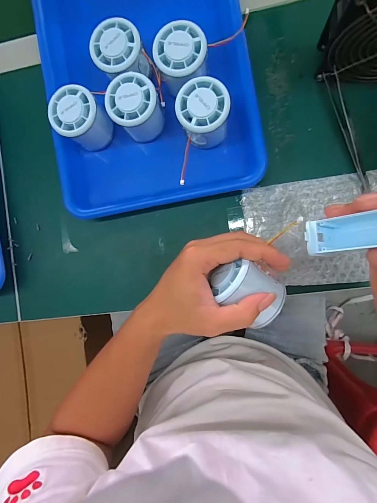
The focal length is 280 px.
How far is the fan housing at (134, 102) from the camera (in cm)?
33.1
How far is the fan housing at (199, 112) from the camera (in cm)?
32.1
